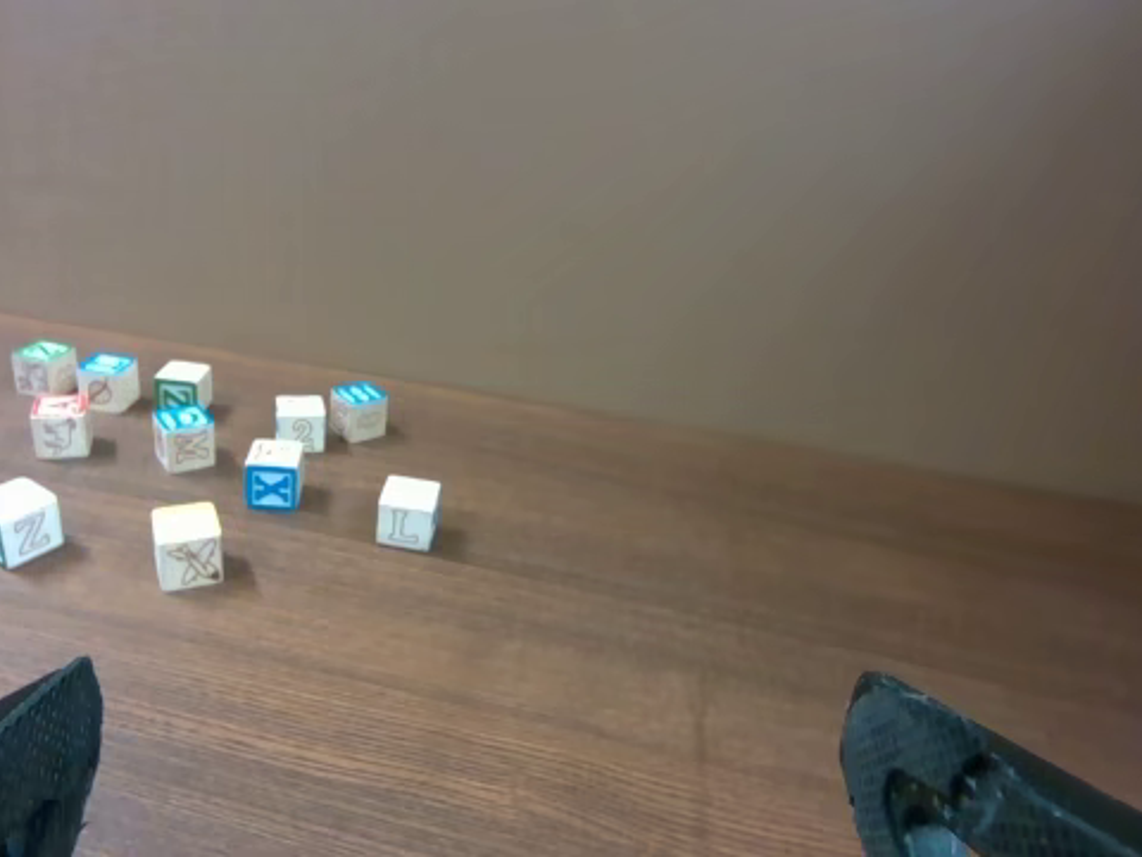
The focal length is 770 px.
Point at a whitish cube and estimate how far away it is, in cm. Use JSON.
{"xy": [412, 510], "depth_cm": 41.9}
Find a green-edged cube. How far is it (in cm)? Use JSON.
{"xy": [17, 524], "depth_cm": 37.0}
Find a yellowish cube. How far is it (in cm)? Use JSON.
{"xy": [189, 546], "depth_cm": 37.0}
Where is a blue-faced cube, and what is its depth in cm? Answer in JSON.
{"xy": [272, 479], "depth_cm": 44.4}
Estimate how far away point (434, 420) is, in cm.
58.0
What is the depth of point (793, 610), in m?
0.42
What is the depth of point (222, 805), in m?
0.28
